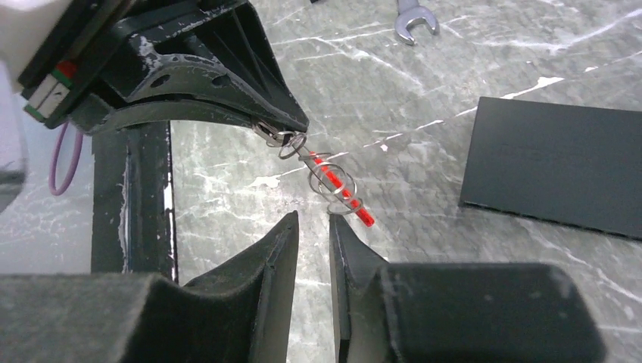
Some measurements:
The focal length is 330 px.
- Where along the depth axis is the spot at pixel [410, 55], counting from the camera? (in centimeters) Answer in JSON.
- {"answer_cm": 36}
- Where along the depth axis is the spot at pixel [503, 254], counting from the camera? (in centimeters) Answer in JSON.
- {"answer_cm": 28}
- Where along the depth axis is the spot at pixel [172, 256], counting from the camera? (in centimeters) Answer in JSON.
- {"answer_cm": 37}
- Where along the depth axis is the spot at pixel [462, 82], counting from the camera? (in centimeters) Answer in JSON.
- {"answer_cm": 33}
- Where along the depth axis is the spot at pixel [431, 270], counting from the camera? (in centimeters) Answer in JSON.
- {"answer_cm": 3}
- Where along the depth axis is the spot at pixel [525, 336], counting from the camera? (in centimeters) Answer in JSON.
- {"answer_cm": 3}
